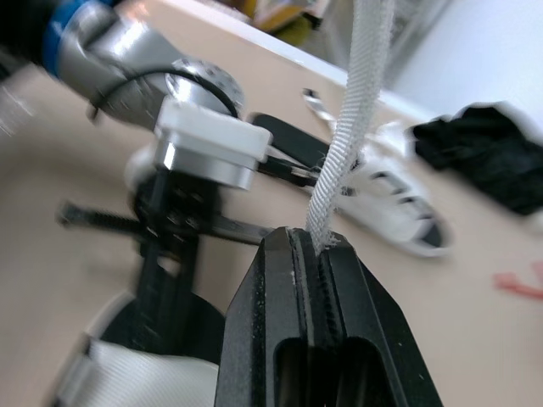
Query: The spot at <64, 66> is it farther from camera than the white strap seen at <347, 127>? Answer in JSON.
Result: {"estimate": true}
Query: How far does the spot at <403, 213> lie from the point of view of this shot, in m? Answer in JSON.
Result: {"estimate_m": 0.359}
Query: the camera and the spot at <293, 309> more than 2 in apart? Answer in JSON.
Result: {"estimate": true}
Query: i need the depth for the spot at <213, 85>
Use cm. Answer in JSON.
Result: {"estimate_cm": 22.9}
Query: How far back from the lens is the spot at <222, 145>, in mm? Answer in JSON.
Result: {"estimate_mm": 163}
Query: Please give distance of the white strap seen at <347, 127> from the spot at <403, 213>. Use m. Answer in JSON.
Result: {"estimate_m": 0.314}
